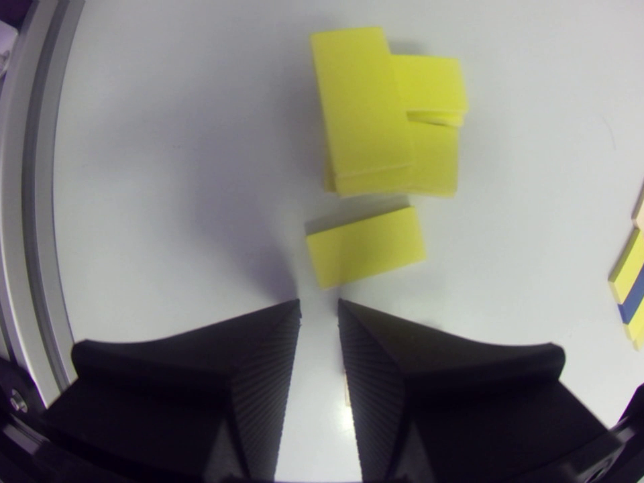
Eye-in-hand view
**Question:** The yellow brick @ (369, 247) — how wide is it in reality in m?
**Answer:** 0.020 meters.

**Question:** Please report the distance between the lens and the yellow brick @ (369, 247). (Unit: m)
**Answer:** 0.110 meters.

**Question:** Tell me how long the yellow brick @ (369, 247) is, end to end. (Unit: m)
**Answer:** 0.041 meters.

